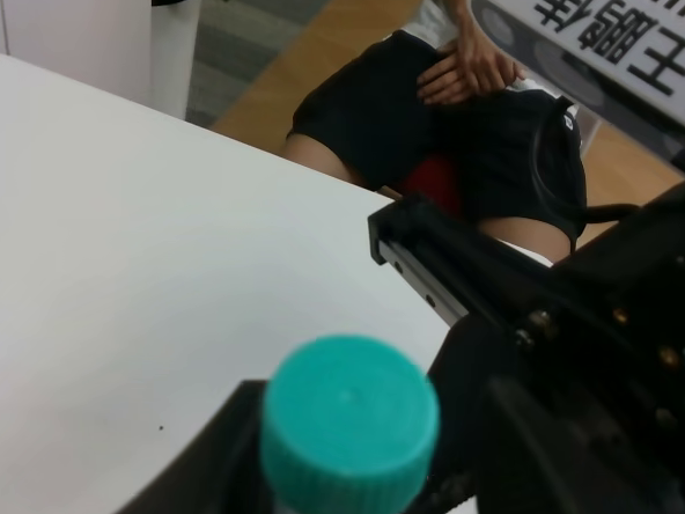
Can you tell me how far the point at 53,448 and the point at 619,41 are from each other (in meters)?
0.288

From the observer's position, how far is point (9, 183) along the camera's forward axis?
17.12 inches

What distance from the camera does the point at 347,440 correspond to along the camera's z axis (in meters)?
0.085

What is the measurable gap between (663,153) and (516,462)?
0.068 m

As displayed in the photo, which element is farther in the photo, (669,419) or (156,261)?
(156,261)

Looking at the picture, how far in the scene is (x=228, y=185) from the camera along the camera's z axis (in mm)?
493

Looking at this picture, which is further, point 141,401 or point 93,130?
point 93,130

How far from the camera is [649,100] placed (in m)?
0.118

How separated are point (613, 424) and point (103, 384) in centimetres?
26.6

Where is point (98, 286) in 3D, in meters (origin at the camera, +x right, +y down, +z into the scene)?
(-0.134, 0.016, 0.391)

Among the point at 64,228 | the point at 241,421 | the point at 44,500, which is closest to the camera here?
the point at 241,421

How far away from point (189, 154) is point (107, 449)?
245 millimetres

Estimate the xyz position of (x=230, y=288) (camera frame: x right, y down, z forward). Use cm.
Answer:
(-6.6, 1.9, 41.8)

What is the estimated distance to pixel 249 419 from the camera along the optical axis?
10.2 centimetres

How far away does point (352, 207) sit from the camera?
0.513 m

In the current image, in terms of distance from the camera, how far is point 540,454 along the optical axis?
0.092 meters

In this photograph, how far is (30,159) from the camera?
457 mm

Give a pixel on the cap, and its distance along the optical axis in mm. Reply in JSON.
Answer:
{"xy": [350, 420], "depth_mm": 87}

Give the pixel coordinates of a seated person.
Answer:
(446, 125)
